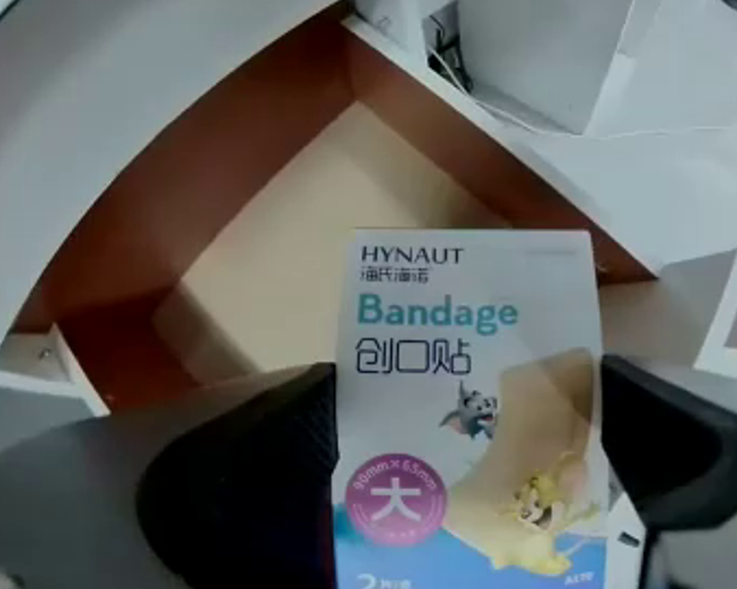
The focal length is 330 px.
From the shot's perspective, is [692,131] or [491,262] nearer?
[491,262]

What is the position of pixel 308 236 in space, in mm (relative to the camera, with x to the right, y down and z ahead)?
(-50, -46, 277)

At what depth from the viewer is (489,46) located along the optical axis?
2.203ft

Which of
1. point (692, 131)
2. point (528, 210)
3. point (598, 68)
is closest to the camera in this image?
point (528, 210)

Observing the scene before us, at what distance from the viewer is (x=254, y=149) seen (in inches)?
9.19

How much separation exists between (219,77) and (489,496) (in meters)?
0.19

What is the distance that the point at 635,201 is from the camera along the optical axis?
0.63 meters

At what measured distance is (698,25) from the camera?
21.47 inches

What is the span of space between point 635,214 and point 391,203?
0.74m

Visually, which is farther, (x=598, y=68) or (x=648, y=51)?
(x=648, y=51)

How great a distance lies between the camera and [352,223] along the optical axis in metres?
0.27

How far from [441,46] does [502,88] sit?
22.3 centimetres

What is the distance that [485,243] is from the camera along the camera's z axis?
0.342 feet

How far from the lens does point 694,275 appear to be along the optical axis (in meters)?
0.12

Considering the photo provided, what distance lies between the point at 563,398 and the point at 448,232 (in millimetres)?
69

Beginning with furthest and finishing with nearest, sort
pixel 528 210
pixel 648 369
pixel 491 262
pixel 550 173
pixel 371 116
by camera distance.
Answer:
pixel 371 116
pixel 528 210
pixel 550 173
pixel 491 262
pixel 648 369

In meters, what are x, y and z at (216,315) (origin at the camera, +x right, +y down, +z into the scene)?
(-0.124, 0.020, 0.283)

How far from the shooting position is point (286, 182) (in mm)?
278

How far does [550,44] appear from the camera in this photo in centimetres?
51.7

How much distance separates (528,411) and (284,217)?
0.24 m

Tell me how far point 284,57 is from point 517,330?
207 mm

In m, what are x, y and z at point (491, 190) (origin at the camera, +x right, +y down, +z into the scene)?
(0.090, -0.075, 0.223)

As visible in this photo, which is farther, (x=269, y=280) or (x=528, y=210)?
(x=269, y=280)
